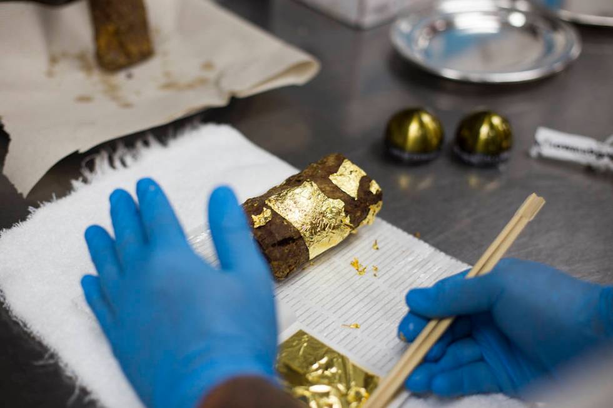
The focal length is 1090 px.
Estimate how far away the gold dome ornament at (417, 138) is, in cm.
63.0
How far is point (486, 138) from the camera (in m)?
0.628
